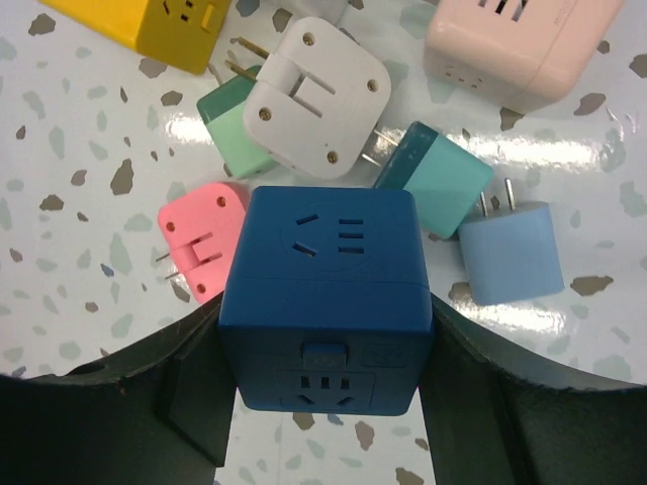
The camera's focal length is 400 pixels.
Operator: Is the blue cube socket to the left or right of the teal plug at (437,177) in the image?
Robot: left
Operator: With respect to the light blue plug at (511,254), what is the relative position of the white plug at (315,96) along the camera's left/right, up/down and forward/back axes? Give it in millimetres.
Robot: left 90 millimetres, then up 72 millimetres, then back 3 millimetres
Operator: The teal plug at (437,177) stays where it is. Does the light blue plug at (511,254) need to move up or down in the image to get there?
Robot: up
Operator: Considering only the image's vertical axis, to reach the blue cube socket, which way does the teal plug at (437,177) need to move?
Robot: down
Operator: Does the blue cube socket measure wider than 80 millimetres?
Robot: no
